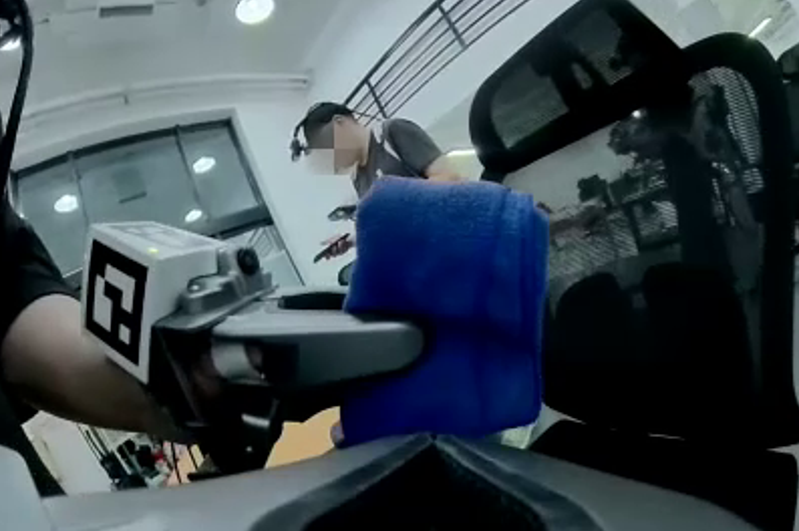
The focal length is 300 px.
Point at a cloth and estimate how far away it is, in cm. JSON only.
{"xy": [441, 312], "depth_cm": 13.0}
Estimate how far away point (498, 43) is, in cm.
274.5
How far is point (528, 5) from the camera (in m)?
2.39
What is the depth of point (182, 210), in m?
3.52
